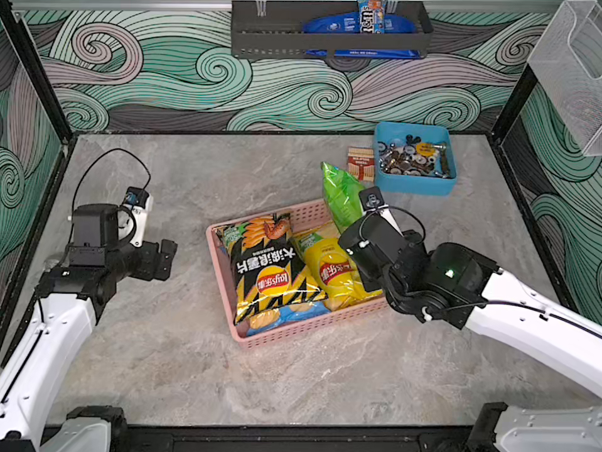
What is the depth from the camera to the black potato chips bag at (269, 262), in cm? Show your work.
Real span ~ 18.2 cm
Edges: (258, 216), (280, 307)
Span in the image = sqrt((280 - 258)**2 + (307 - 216)**2) = 94 px
Focal length ~ 460 px
Depth = focal length * real span / span in the image = 460 * 18.2 / 94 = 89.1 cm
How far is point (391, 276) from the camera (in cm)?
55.1
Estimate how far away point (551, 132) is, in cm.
106.2
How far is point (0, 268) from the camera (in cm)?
97.9
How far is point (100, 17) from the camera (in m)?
1.020
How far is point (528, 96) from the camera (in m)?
1.148
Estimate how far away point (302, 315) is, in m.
0.856
